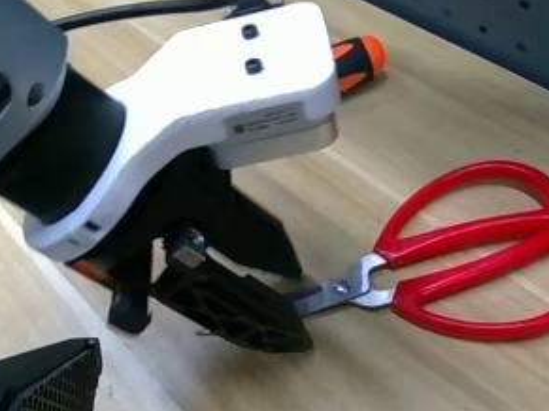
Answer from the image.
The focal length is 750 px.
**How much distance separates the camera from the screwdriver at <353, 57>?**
Approximately 40.5 centimetres.

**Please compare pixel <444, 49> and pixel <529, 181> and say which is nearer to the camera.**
Pixel <529, 181>.

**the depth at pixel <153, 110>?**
Approximately 23.4 centimetres.

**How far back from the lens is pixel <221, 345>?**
Approximately 31.8 centimetres.

